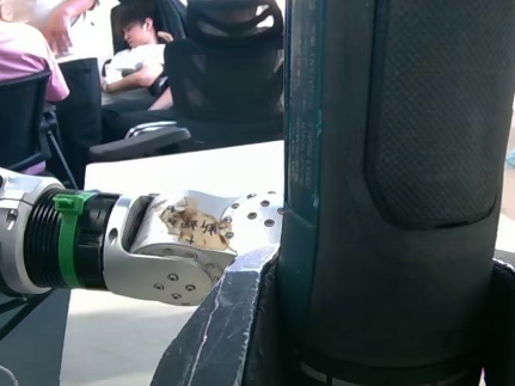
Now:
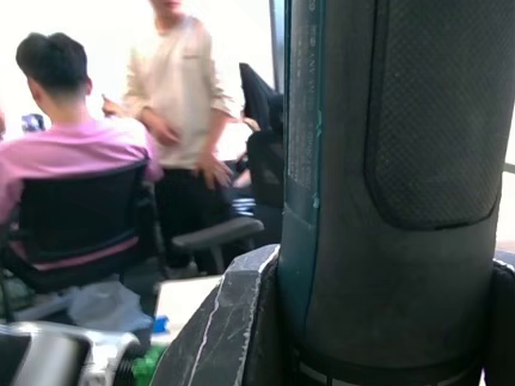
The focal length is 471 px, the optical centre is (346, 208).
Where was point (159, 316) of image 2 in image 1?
[88, 189]
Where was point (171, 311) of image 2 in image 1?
[99, 185]
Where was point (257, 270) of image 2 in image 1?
on the gripper
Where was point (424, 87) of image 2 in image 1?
on the gripper
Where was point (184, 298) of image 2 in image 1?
[113, 174]
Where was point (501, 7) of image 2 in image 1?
on the gripper
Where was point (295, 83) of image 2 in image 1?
on the gripper
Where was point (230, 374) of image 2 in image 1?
on the gripper
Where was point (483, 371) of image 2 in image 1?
on the gripper
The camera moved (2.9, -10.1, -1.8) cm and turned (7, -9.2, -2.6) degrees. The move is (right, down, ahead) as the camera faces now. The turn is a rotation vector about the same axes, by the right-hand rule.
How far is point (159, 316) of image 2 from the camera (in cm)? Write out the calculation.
In image 1: (88, 189)
Lens distortion: small
Corrected for the turn = (88, 189) rotated by (-7, 9.2, 2.6) degrees = (179, 237)
Disparity in y = 237 - 316 = -79 px
Pixels from centre = 237 - 208 = 29 px
Depth = (focal length * move down - pixels from centre * move ahead) / disparity = (471 * (-10.1) - 29 * (-1.8)) / (-79) = (-4757.1 - (-52.2)) / (-79) = -4704.9 / (-79) = 59.6 cm
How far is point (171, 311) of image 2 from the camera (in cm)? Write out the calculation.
In image 1: (99, 185)
Lens distortion: small
Corrected for the turn = (99, 185) rotated by (-7, 9.2, 2.6) degrees = (189, 234)
Disparity in y = 234 - 311 = -77 px
Pixels from centre = 234 - 208 = 26 px
Depth = (focal length * move down - pixels from centre * move ahead) / disparity = (471 * (-10.1) - 26 * (-1.8)) / (-77) = (-4757.1 - (-46.8)) / (-77) = -4710.3 / (-77) = 61.2 cm
